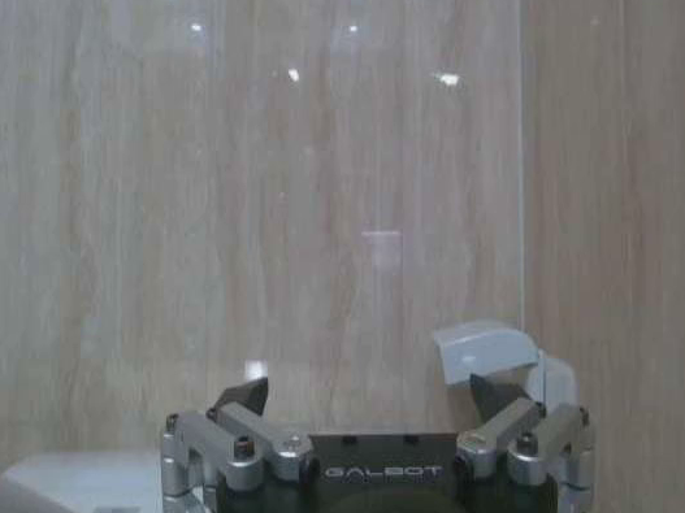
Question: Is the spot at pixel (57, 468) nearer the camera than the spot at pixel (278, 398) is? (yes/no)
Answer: yes

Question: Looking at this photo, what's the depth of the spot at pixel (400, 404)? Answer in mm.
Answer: 572 millimetres

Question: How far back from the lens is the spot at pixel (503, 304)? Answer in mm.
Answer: 573 millimetres

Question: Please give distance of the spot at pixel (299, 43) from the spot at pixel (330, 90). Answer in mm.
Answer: 73 millimetres

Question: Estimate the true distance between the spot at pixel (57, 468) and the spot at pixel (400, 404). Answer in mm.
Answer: 402 millimetres

